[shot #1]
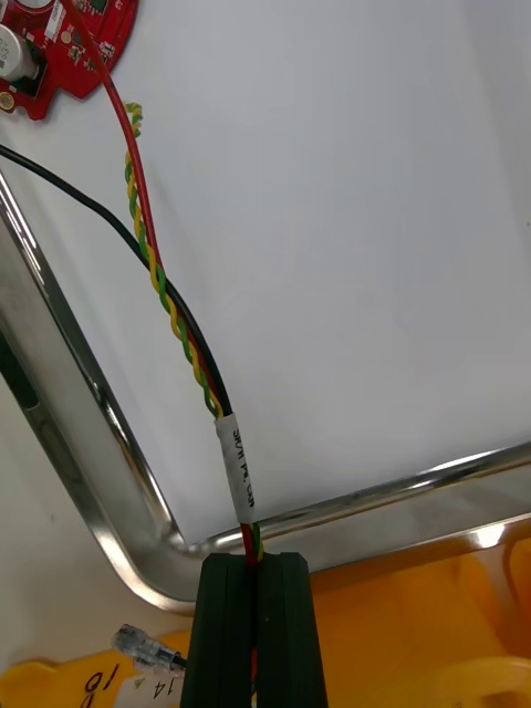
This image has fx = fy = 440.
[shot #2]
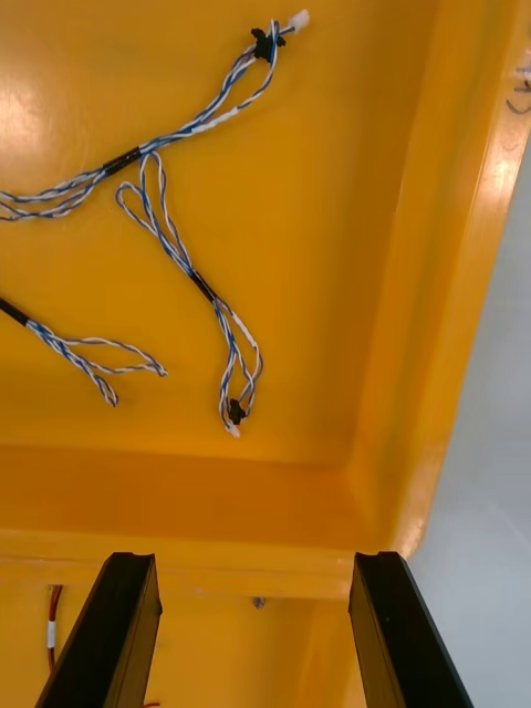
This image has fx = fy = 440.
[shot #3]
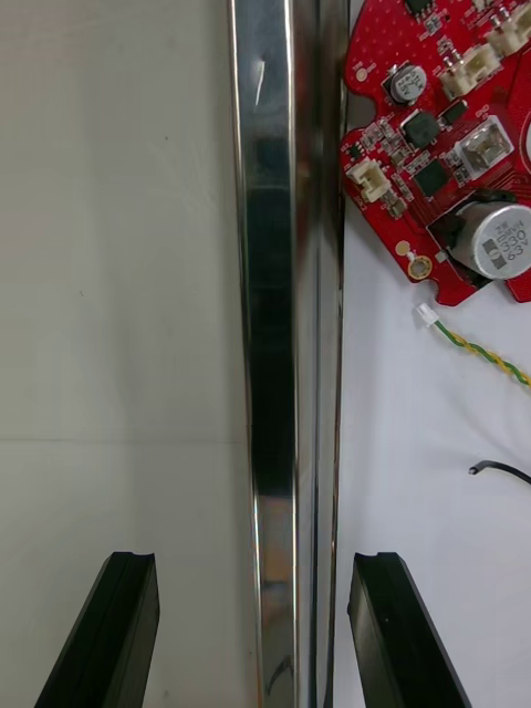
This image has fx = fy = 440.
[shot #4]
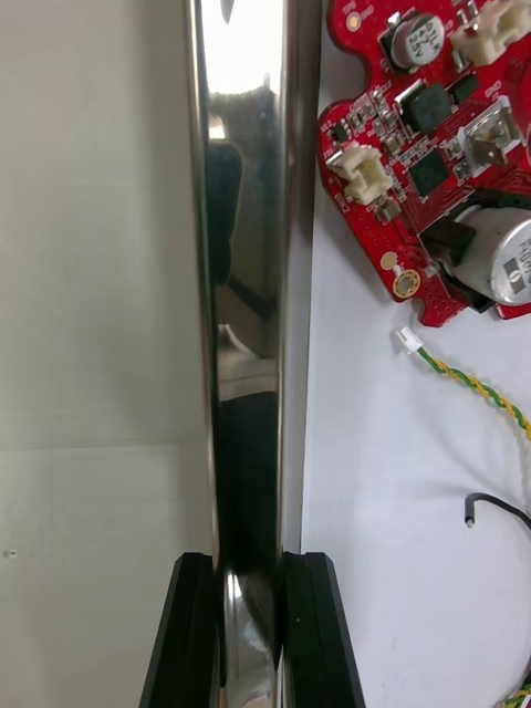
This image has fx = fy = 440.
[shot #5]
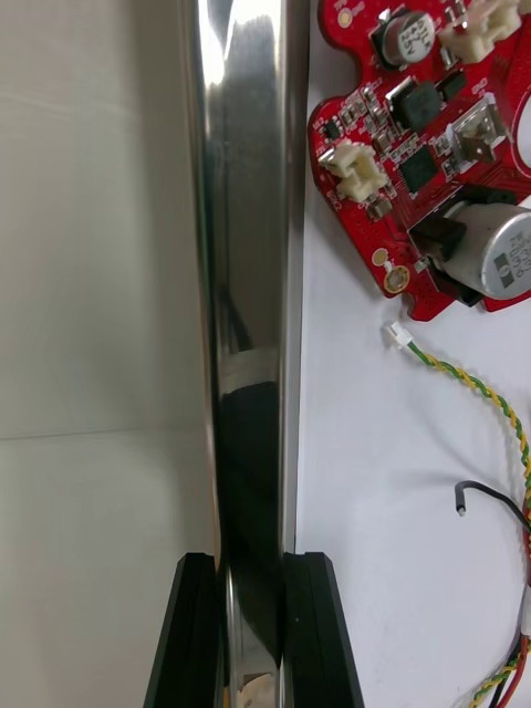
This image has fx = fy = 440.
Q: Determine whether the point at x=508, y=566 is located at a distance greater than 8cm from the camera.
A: yes
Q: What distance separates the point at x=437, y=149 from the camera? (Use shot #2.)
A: 18.8cm
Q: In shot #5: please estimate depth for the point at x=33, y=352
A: 9.9cm
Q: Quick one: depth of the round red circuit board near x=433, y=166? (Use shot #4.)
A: 9.5cm
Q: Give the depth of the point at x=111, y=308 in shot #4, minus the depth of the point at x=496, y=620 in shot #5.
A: -7.7cm
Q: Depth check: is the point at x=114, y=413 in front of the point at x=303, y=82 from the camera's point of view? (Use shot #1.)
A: no
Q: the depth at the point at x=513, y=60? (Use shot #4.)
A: 8.9cm
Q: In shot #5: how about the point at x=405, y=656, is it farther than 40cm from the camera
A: no
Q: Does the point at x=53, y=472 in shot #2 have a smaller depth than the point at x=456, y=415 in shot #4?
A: no
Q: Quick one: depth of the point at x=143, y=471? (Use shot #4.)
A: 11.7cm
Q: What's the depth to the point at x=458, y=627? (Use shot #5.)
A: 17.4cm
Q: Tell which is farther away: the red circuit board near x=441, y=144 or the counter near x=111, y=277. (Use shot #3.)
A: the counter
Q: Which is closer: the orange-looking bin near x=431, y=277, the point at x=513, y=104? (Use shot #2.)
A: the point at x=513, y=104
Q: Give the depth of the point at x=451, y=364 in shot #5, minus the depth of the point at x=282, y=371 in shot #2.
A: -12.1cm
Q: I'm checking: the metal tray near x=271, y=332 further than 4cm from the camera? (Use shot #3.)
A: yes
